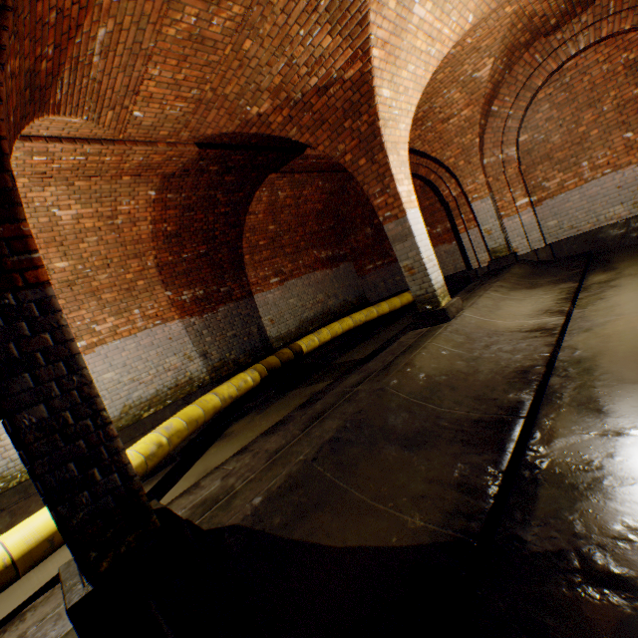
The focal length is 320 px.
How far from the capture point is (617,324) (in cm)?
376

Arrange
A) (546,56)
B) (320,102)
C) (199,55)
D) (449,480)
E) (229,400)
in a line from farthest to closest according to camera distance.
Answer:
(546,56), (229,400), (320,102), (199,55), (449,480)

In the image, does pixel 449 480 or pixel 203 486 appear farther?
pixel 203 486

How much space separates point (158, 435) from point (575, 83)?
10683 mm

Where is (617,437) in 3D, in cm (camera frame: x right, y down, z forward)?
(205, 81, 219)

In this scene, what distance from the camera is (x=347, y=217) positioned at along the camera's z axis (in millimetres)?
11344

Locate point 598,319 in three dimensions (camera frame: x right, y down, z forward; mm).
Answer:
(3592, 6, 4098)

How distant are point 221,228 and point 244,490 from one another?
675 cm

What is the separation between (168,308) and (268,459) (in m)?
5.40

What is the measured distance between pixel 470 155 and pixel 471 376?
266 inches

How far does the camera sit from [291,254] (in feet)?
32.4

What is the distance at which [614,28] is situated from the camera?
614 centimetres

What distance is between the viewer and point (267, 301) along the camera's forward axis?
29.6 feet

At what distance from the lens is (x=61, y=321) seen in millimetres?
1905

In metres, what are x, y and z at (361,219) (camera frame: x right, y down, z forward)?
(1.50, -3.50, 11.26)

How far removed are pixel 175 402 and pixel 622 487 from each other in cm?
695

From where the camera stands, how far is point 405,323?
344 inches

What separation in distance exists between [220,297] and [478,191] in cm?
714

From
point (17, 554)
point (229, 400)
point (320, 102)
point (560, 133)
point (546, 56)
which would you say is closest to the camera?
point (17, 554)

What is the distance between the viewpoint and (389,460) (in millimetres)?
2574

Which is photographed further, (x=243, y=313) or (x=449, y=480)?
(x=243, y=313)

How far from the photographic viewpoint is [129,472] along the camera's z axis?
6.50ft
